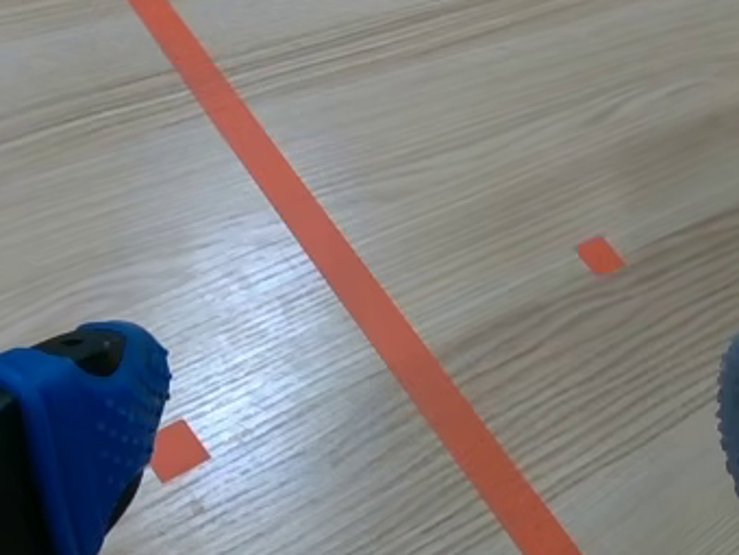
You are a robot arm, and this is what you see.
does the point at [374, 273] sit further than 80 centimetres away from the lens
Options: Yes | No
No
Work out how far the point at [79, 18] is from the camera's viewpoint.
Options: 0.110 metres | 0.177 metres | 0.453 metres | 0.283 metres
0.453 metres
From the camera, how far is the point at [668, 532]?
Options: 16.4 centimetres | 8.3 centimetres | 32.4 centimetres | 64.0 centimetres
32.4 centimetres
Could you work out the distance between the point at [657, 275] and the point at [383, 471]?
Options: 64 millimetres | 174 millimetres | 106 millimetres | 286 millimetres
174 millimetres
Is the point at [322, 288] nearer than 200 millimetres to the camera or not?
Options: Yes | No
No
